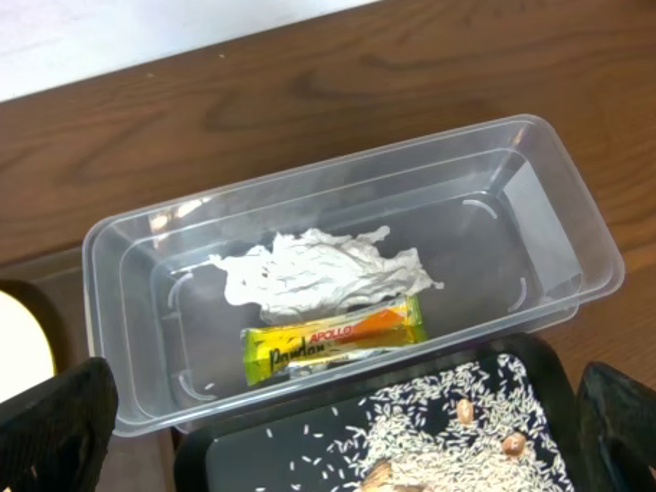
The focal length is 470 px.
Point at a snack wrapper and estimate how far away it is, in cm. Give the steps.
Pixel: (348, 335)
Edges: (243, 358), (421, 316)
Size in the image = sqrt((421 - 243)**2 + (358 - 316)**2) = 183 px
Real size ~ 13.5 cm
Distance from the camera = focal length * real size / size in the image = 470 * 13.5 / 183 = 34.7 cm
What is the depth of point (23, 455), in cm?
6.8
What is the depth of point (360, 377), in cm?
35.8
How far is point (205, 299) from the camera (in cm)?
37.4
